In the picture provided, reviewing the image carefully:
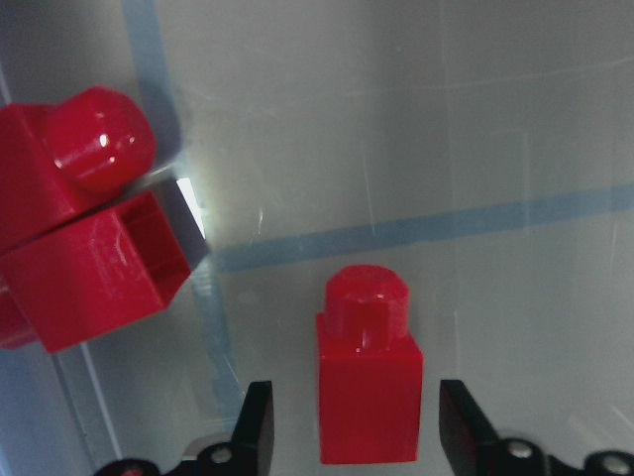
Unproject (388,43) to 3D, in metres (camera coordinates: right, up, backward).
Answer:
(0.022, 0.063, -0.148)

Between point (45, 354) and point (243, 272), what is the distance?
75mm

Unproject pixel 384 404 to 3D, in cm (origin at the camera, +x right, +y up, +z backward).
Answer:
(1.9, -4.9, -13.6)

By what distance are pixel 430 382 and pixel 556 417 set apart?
0.188 ft

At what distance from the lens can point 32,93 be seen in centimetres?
14.4

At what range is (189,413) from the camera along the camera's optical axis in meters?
0.177

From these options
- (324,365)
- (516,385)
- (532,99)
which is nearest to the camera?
(324,365)

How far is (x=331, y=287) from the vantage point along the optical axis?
0.474 feet

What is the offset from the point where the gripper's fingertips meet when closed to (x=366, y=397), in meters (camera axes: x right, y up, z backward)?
(0.001, 0.011, 0.024)

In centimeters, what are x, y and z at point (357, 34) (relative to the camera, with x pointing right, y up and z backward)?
(1.2, 6.6, -14.7)

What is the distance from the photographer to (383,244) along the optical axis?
0.165 metres

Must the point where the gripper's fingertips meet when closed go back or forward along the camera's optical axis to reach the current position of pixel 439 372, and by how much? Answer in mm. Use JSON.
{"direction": "forward", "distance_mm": 20}

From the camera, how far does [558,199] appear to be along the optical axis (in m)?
0.165

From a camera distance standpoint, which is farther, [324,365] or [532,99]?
[532,99]

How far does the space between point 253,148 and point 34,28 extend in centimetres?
7.4

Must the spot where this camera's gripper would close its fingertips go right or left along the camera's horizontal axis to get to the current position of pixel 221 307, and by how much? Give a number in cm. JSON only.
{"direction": "left", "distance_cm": 4.8}

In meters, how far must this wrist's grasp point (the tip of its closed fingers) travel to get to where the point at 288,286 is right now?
0.048

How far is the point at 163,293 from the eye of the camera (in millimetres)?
128

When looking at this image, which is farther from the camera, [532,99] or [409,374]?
[532,99]

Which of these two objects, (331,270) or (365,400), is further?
(331,270)

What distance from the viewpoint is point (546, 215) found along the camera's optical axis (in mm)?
167

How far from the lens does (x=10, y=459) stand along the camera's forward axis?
0.489 feet

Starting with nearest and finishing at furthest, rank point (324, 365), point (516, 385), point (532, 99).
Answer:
point (324, 365) → point (532, 99) → point (516, 385)

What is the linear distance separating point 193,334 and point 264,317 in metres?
0.026

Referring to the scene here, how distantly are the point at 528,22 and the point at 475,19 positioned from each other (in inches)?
0.71

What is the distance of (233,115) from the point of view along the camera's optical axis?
15.0 centimetres

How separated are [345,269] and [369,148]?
1.69 inches
